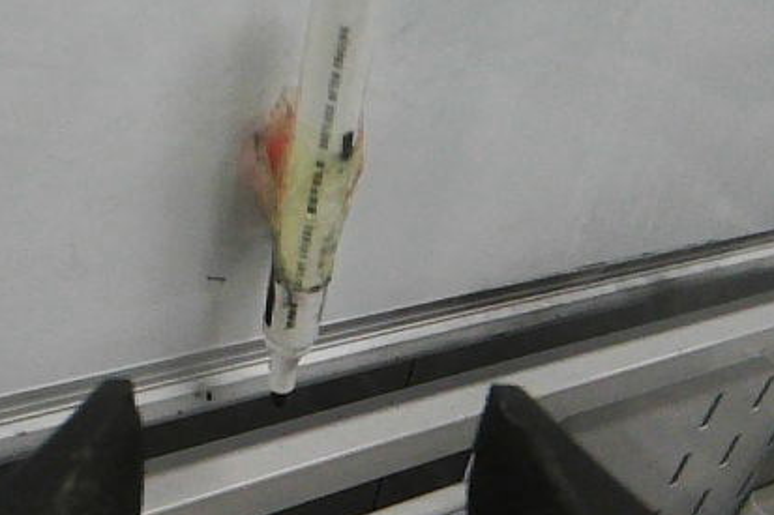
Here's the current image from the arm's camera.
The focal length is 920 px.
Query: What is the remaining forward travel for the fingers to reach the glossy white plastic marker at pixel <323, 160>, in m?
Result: The glossy white plastic marker at pixel <323, 160> lies ahead of the gripper tips, along the gripper axis, by 0.096 m.
